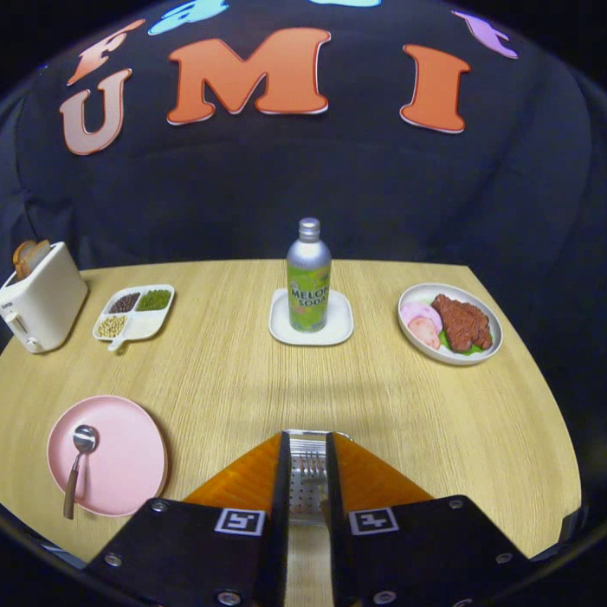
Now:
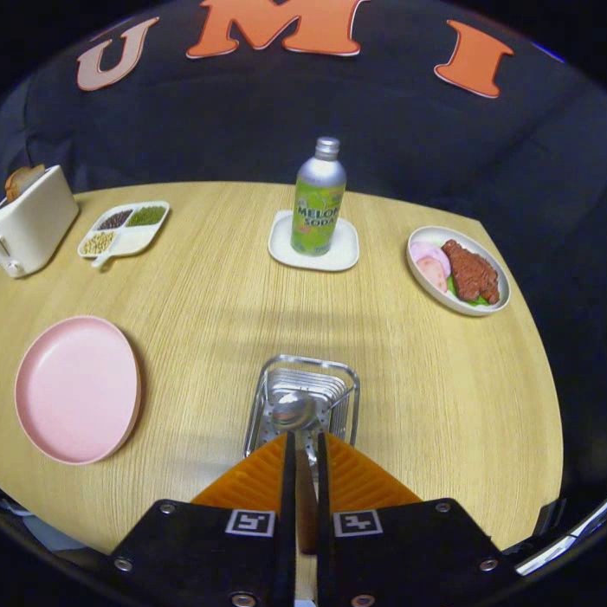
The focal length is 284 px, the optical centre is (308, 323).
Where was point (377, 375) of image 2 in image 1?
[379, 434]
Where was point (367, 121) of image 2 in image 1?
[344, 188]
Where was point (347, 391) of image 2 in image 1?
hidden
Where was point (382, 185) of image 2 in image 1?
[369, 248]
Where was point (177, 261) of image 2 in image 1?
[188, 343]
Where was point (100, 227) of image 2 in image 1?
[111, 310]
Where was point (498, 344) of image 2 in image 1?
[496, 386]
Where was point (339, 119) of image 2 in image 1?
[320, 183]
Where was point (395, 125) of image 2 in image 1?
[370, 187]
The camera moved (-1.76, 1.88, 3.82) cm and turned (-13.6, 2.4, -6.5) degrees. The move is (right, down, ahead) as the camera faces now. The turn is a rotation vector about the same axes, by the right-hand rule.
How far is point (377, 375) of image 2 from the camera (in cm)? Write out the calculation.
Same point in image 1: (379, 434)
Lens distortion: too large to triangulate
Depth by eye ~ 31.3 cm
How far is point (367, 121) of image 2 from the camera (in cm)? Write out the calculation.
Same point in image 1: (344, 188)
Lens distortion: too large to triangulate
Depth by eye ~ 42.8 cm
